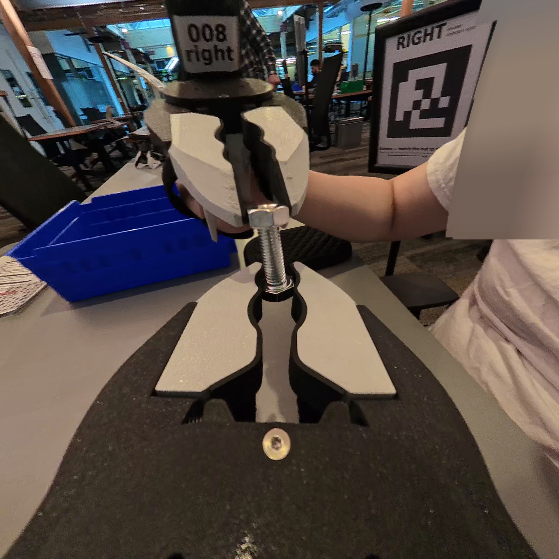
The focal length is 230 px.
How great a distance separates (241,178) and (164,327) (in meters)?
0.126

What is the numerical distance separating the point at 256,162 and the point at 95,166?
6178 mm

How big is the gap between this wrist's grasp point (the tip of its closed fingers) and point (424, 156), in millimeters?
651

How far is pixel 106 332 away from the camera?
0.322 m

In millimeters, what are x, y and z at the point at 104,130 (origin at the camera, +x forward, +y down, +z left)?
(3724, -2364, 2771)

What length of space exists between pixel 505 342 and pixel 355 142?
450.1 cm

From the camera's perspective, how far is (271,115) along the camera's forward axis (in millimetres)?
137

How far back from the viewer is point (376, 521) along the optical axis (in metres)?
0.040

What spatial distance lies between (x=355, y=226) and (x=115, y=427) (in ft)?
1.069

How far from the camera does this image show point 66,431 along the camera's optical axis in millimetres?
226

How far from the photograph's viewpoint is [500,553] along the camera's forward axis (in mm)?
37

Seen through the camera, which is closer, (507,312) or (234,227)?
(234,227)

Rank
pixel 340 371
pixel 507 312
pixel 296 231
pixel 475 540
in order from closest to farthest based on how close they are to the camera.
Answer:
pixel 475 540, pixel 340 371, pixel 507 312, pixel 296 231

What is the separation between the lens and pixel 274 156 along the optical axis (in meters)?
0.105

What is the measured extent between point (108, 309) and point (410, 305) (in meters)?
0.517

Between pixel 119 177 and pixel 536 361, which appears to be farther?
pixel 119 177

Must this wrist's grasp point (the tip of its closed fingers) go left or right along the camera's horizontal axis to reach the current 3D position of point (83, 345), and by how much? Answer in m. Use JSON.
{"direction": "left", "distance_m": 0.257}

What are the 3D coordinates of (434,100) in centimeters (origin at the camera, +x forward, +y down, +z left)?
(52.1, -39.7, -34.4)

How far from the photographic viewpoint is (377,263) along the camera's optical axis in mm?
1491

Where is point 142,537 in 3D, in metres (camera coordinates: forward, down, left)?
(0.038, 0.041, 0.022)

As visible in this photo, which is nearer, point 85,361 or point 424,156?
point 85,361

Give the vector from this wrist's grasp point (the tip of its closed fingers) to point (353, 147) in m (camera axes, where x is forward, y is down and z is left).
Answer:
(3.765, -2.193, -1.241)

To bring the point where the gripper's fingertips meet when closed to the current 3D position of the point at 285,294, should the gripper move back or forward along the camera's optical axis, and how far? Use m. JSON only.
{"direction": "back", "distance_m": 0.035}

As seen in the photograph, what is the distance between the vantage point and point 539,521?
0.152 metres

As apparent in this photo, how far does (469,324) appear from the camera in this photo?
294 mm

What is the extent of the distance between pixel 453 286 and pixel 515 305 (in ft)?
4.190

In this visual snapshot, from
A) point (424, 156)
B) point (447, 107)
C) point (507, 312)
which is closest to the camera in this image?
point (507, 312)
